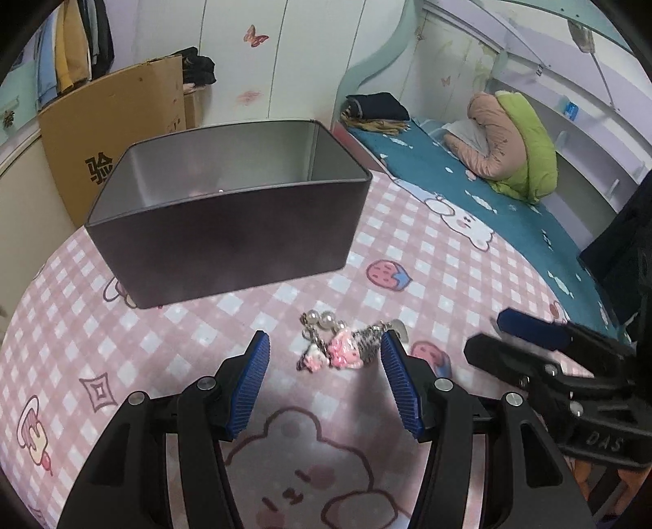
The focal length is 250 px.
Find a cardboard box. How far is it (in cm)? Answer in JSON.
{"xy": [148, 109], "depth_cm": 41.7}
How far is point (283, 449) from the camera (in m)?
0.094
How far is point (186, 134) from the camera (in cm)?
13.5
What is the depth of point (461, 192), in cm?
91.6
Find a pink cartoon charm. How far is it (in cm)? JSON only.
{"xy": [342, 348], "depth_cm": 12.1}
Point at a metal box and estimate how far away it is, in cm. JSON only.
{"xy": [223, 208], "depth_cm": 9.7}
